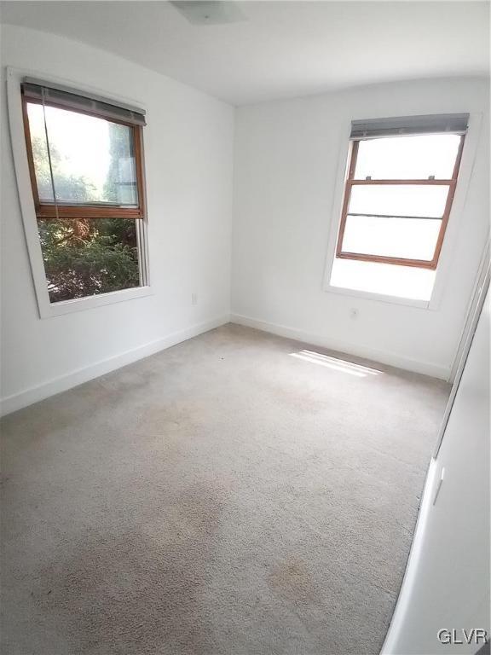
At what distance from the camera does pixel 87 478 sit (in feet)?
5.53

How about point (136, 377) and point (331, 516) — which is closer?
point (331, 516)

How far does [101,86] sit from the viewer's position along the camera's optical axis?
2.19m

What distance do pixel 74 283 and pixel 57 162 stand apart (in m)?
0.84

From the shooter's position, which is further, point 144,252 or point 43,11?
point 144,252

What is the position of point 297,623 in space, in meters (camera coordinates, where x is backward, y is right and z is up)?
(-1.13, 0.19, -1.07)

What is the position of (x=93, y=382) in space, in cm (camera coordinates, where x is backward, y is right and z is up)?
(-260, -126, -46)

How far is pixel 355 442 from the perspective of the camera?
205 cm

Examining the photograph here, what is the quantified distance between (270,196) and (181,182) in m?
0.95

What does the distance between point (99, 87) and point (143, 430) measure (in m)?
2.38

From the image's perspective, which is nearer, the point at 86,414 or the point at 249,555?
the point at 249,555

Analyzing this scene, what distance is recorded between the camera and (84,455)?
1.83 meters

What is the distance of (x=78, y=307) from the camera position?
95.7 inches

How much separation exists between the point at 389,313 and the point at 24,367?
122 inches

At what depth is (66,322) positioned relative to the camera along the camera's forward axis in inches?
94.1

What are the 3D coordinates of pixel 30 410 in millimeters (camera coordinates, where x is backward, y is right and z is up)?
(-2207, -1519, -587)

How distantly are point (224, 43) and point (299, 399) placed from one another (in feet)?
8.05

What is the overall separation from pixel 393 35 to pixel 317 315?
2247mm

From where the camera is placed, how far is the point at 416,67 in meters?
2.19

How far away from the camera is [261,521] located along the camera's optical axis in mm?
1488

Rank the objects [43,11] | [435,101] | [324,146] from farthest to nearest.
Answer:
[324,146]
[435,101]
[43,11]

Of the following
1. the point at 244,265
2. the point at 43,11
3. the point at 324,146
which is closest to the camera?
the point at 43,11

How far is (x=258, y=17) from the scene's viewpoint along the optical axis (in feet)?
5.36
